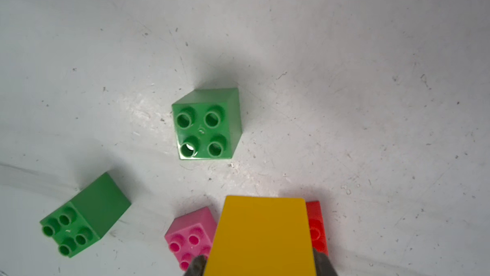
the green base cube near column 78, row 224 depth estimate = 18 centimetres
gripper opening for the green base cube near column 78, row 224 = 3 centimetres
